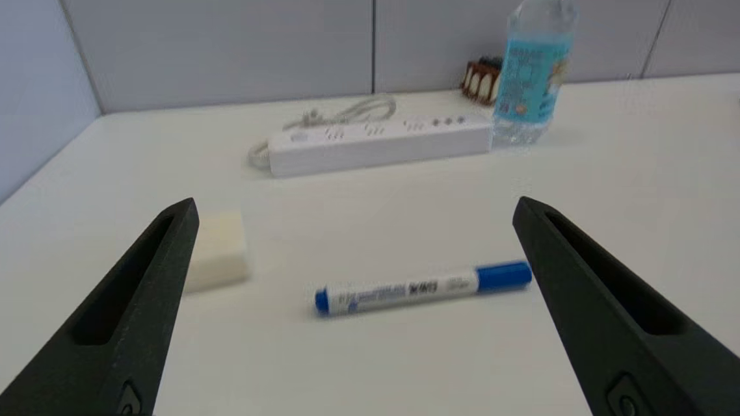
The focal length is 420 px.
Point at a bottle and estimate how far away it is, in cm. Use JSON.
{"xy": [545, 17], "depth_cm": 39.9}
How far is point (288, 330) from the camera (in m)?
0.268
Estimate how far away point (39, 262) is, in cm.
34.0
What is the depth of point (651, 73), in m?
0.620
